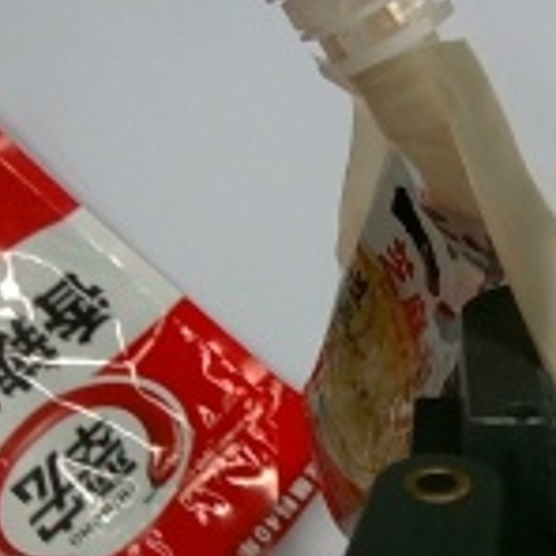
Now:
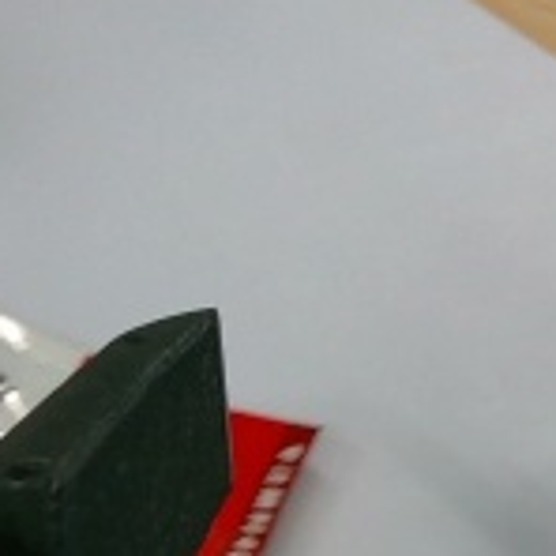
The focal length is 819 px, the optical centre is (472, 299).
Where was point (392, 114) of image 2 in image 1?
[525, 106]
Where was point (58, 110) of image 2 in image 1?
[212, 22]
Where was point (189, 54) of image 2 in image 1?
out of view
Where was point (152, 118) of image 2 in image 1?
[297, 53]
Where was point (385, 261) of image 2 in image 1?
hidden
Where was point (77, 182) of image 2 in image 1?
[213, 108]
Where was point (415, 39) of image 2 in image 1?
out of view
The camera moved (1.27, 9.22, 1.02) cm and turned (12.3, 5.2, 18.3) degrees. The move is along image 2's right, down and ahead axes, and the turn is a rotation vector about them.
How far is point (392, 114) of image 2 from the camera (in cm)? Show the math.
Match in image 1: (525, 106)
Lens distortion: small
Corrected for the turn = (525, 106) rotated by (-12.3, -5.2, -18.3) degrees = (417, 287)
Disparity in y = 287 − 114 = 173 px
Pixels from centre = 287 − 299 = -12 px
Depth = (focal length × move down − pixels from centre × move ahead) ÷ disparity = (819 × 9.22 − (-12) × 1.02) ÷ 173 = (7551.18 − (-12.24)) ÷ 173 = 7563.42 ÷ 173 = 43.7 cm
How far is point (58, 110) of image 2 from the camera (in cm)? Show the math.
Match in image 1: (212, 22)
Lens distortion: small
Corrected for the turn = (212, 22) rotated by (-12.3, -5.2, -18.3) degrees = (93, 304)
Disparity in y = 304 − 110 = 194 px
Pixels from centre = 304 − 299 = 5 px
Depth = (focal length × move down − pixels from centre × move ahead) ÷ disparity = (819 × 9.22 − 5 × 1.02) ÷ 194 = (7551.18 − 5.1) ÷ 194 = 7546.08 ÷ 194 = 38.9 cm
